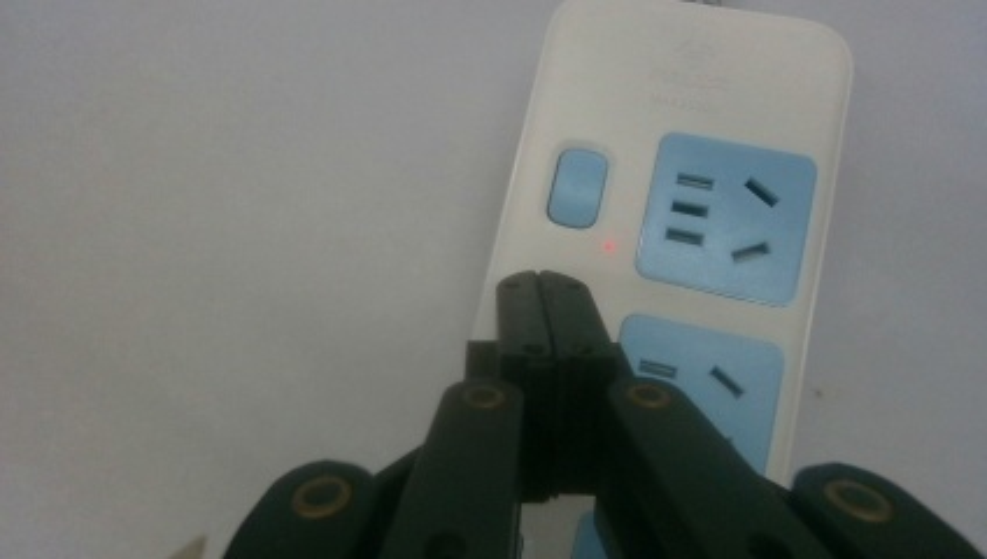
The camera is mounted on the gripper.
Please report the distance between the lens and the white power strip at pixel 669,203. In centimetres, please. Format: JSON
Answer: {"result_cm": 11.3}
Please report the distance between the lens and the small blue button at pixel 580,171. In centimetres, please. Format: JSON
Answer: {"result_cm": 11.7}
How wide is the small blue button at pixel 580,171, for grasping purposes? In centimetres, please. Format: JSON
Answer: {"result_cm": 1.1}
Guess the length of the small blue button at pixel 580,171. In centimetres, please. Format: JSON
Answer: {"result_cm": 1.9}
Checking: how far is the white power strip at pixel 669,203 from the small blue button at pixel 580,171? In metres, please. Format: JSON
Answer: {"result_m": 0.021}
